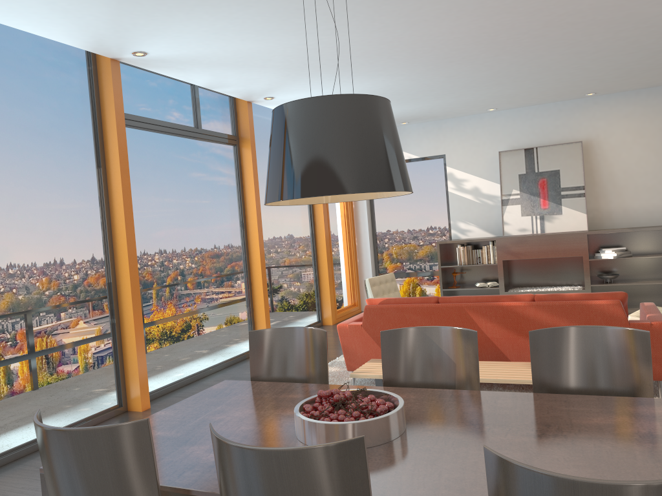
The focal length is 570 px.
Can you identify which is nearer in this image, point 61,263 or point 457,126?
point 61,263

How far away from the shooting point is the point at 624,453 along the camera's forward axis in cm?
181

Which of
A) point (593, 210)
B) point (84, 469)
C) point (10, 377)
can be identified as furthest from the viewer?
point (593, 210)

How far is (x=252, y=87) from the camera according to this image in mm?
6428

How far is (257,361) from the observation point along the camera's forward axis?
3.15 m

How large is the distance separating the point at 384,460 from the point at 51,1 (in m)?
3.63

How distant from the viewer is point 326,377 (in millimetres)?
2962

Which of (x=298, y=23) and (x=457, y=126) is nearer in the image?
(x=298, y=23)

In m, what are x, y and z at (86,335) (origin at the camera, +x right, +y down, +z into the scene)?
(-2.07, 0.78, 4.86)

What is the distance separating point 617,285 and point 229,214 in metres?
5.72

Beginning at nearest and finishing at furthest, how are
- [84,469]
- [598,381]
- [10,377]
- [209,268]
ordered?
1. [84,469]
2. [598,381]
3. [10,377]
4. [209,268]

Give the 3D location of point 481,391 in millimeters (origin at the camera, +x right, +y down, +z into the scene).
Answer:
(674, 665, 2561)

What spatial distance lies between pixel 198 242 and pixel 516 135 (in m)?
5.41

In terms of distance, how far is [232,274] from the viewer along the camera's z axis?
6873 millimetres

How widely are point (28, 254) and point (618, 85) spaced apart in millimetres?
7543

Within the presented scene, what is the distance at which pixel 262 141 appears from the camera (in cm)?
771

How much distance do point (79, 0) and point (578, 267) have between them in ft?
23.1

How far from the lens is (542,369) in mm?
2552

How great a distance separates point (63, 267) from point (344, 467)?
3966mm

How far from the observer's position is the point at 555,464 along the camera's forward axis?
177 cm

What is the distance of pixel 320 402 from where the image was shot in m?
2.30

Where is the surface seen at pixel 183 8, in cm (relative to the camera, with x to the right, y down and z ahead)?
(-106, -168, 410)
